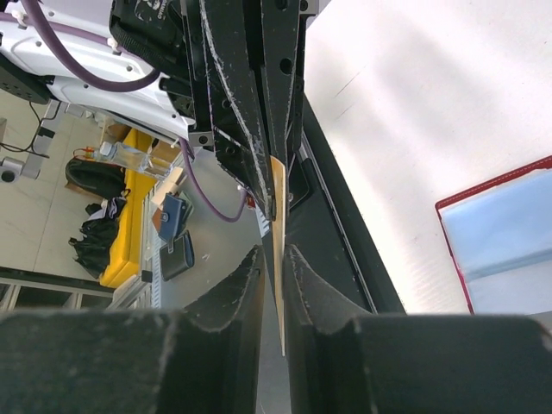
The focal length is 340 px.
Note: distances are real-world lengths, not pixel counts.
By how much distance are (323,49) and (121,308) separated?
29.90 inches

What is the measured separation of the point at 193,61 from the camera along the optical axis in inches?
7.65

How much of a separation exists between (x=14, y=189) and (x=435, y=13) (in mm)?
2900

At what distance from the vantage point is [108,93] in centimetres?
41.1

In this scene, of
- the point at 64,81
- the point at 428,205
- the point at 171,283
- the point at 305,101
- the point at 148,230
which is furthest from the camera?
the point at 148,230

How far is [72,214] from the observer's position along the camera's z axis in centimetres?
259.4

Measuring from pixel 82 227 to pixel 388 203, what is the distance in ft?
8.686

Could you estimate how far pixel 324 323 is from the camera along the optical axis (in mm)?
69

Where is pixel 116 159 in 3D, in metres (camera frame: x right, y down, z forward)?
(-0.397, -0.129, 0.826)

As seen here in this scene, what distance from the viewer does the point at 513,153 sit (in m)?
0.299

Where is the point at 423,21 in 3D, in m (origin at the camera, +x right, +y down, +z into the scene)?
(0.185, -0.241, 0.421)

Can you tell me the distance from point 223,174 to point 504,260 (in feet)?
1.701

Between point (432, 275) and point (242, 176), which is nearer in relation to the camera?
point (242, 176)

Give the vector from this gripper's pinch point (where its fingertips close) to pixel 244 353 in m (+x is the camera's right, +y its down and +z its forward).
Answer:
(-0.005, 0.011, -0.083)

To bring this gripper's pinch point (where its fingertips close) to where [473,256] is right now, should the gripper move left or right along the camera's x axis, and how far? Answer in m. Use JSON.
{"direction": "right", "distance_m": 0.173}

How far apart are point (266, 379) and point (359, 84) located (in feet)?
1.377

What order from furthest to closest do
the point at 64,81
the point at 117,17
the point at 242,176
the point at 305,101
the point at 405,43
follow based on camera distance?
the point at 305,101 > the point at 405,43 > the point at 64,81 > the point at 117,17 > the point at 242,176

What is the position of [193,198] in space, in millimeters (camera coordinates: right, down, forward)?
(-186, -28, 751)

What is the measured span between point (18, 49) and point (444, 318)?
1.458 feet

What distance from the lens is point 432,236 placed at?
13.03 inches

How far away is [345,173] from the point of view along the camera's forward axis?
44.3 centimetres

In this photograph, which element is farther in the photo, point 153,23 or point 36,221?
point 36,221

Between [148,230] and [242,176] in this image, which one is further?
[148,230]

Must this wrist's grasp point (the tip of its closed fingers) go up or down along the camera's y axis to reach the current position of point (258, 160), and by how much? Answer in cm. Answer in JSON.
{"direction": "up", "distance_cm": 4.2}

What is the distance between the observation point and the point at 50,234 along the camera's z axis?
2.429 m

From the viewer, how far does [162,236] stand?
748 millimetres

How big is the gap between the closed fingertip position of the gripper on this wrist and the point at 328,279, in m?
0.272
